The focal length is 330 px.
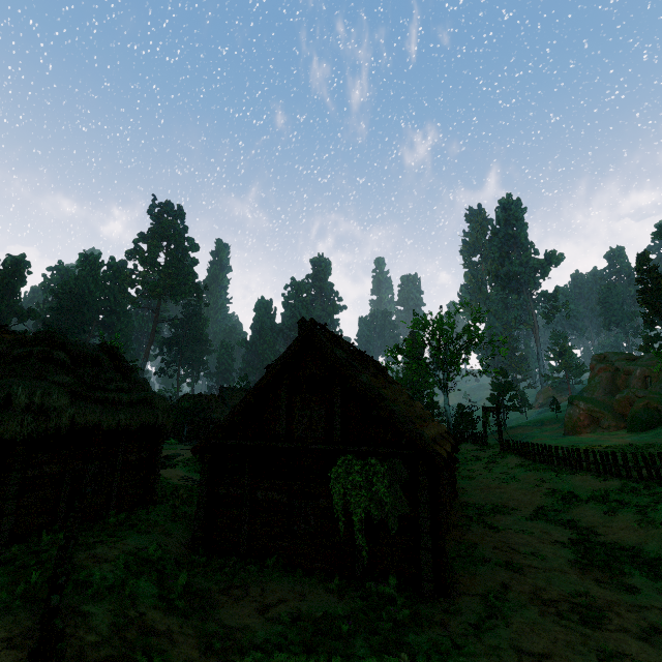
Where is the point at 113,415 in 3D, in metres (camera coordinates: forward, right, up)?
(11.63, -7.65, -2.96)

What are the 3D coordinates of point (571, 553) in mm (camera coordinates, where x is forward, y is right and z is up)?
(11711, 8509, -7887)

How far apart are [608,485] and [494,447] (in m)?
13.4

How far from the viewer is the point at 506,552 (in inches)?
461

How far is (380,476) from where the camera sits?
9.92 m

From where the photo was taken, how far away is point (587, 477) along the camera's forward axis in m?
18.0

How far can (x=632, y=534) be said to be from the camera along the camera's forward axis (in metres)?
12.7

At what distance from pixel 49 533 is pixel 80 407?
3.79 meters

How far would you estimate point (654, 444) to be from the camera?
90.2 feet

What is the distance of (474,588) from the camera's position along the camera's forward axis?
30.3 ft

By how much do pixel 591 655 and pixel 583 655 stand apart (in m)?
0.15

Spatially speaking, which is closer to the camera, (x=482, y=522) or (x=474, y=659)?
(x=474, y=659)

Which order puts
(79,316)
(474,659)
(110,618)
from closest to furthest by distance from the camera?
1. (110,618)
2. (474,659)
3. (79,316)

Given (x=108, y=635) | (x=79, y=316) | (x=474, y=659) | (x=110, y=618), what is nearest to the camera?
(x=108, y=635)

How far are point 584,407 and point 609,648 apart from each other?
150 ft

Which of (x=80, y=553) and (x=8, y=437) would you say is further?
(x=8, y=437)

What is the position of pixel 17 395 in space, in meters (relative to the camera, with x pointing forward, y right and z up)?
(9.20, -8.72, -1.80)

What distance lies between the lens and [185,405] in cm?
4219

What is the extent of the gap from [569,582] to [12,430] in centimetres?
1614

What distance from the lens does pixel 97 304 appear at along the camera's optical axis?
240 ft

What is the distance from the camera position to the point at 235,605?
8.20 meters

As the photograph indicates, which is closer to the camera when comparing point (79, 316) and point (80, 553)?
point (80, 553)

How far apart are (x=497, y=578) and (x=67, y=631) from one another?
1049cm
